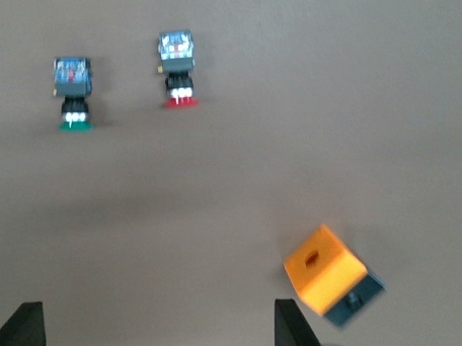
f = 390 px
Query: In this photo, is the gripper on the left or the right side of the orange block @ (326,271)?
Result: left
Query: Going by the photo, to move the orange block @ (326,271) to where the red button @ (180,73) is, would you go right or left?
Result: left
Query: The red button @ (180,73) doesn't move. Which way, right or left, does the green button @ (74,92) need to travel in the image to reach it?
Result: right
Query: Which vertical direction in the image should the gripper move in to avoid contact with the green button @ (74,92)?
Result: down
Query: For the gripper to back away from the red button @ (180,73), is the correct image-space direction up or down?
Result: down
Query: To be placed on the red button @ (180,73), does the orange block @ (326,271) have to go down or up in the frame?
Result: up
